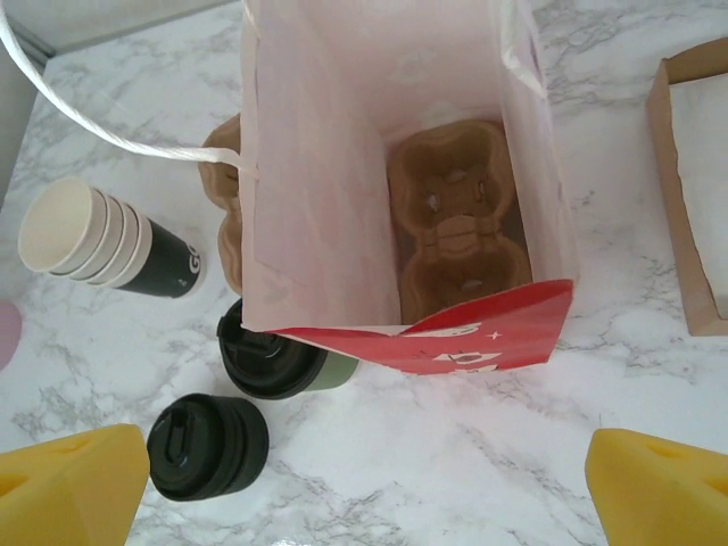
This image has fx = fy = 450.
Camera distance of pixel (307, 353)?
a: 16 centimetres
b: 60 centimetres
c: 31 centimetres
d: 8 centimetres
c
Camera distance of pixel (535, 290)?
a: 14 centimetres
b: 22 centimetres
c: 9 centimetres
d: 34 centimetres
a
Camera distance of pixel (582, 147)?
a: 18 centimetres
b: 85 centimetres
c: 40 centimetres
c
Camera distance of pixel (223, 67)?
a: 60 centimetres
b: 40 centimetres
a
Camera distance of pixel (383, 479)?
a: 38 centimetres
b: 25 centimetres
a
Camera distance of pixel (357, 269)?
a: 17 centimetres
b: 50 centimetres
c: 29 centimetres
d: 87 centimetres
c
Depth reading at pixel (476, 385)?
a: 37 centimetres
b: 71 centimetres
a
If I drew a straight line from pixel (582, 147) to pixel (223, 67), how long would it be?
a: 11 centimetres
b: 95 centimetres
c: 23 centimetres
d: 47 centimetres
d
